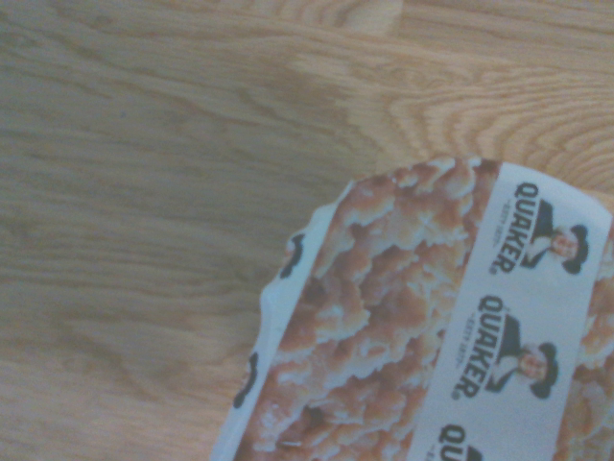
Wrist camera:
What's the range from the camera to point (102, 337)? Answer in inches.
7.8 inches
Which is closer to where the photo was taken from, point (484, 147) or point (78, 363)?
point (78, 363)
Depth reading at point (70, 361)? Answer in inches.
7.7 inches
